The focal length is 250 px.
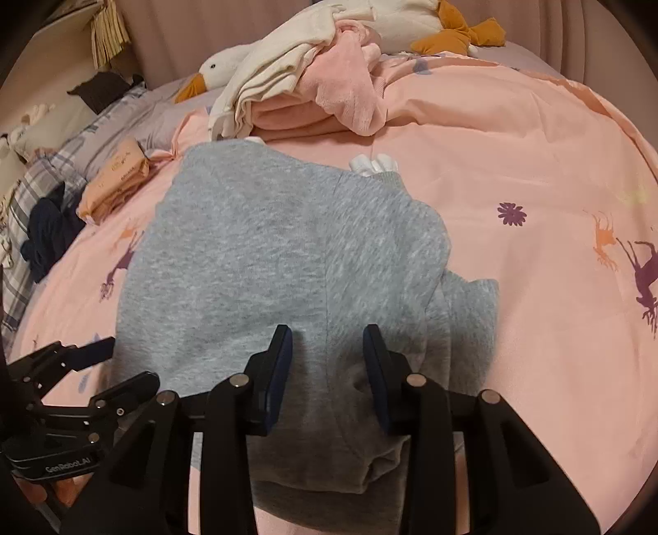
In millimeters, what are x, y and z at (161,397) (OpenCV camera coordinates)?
(-56, 43, 62)

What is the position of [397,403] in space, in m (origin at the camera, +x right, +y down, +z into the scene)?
(0.022, 0.043, 0.070)

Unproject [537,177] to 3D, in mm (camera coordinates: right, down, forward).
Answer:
(215, -94, 182)

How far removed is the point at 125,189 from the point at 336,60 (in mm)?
432

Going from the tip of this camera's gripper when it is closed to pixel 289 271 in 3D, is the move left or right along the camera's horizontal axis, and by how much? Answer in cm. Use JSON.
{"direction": "left", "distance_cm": 2.2}

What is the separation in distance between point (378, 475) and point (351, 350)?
0.059 meters

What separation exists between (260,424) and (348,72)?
290 mm

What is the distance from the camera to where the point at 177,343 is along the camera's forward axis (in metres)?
0.126

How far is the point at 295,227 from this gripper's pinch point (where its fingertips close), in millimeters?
64

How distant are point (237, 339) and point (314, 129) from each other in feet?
0.933

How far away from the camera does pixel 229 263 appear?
0.133 meters

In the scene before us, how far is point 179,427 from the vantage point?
0.057 metres

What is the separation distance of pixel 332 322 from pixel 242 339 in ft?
0.169

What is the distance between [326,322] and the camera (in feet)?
0.376

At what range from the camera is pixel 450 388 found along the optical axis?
0.324 ft

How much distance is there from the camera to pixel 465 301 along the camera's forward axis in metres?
0.118

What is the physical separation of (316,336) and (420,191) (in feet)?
0.508

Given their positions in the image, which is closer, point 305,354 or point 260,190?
point 305,354

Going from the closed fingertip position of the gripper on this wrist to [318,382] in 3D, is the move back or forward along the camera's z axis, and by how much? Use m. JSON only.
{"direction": "back", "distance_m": 0.027}

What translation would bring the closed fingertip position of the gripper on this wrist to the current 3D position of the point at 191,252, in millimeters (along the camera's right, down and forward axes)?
(-86, -47, 10)

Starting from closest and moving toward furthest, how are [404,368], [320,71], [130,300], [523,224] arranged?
[404,368] → [130,300] → [523,224] → [320,71]

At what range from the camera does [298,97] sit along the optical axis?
24.9 cm

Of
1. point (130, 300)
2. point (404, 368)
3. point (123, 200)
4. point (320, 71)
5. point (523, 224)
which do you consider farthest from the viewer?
point (123, 200)

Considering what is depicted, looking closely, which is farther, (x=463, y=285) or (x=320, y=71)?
(x=320, y=71)

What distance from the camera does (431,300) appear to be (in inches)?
4.54

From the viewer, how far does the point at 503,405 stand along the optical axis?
0.190 ft

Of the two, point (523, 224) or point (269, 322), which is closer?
point (269, 322)
